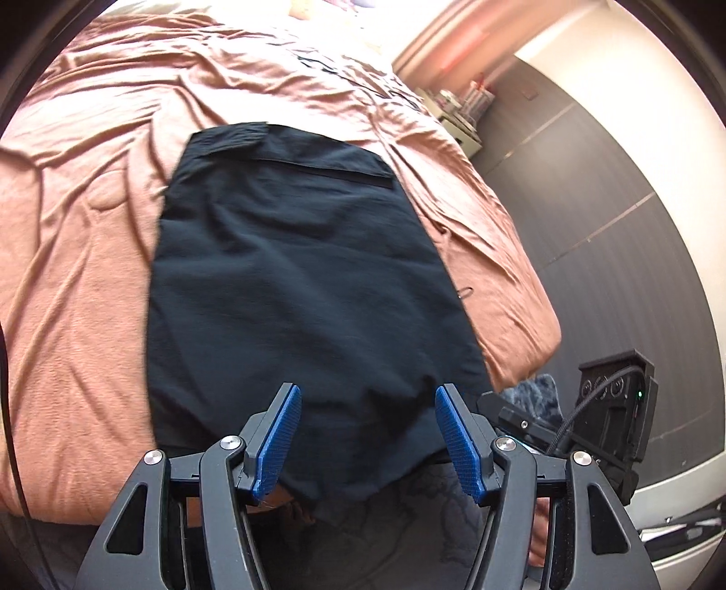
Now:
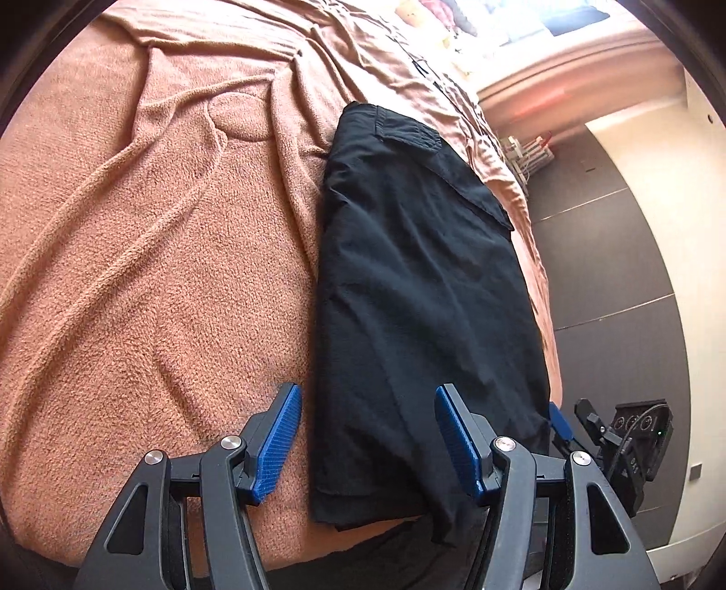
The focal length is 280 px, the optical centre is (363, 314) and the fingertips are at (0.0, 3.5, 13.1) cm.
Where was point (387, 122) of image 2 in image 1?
[214, 139]
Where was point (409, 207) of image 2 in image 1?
[226, 201]
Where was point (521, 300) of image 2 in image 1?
[404, 245]
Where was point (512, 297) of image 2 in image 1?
[385, 245]
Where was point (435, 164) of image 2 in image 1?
[265, 152]
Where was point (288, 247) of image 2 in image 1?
[142, 272]
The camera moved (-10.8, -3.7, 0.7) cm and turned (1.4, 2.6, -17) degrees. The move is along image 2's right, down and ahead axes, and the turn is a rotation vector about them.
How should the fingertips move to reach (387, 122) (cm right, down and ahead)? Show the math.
In image 1: (214, 139)
Lens distortion: too large to triangulate
Depth ≈ 20.6 cm
Right of the camera ≈ 2.1 cm
Down from the camera ≈ -17.1 cm
From the fingertips = (right, down, depth) - fingertips = (2.1, -17.1, 20.6) - (0.0, 3.5, 13.1) = (2.1, -20.6, 7.5) cm
Between the fingers? no
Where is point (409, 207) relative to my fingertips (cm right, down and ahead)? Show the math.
In image 1: (226, 201)
Lens distortion: too large to triangulate
Depth ≈ 19.4 cm
Right of the camera ≈ 3.4 cm
Down from the camera ≈ -7.9 cm
From the fingertips = (right, down, depth) - fingertips = (3.4, -7.9, 19.4) - (0.0, 3.5, 13.1) = (3.4, -11.4, 6.3) cm
Between the fingers? no
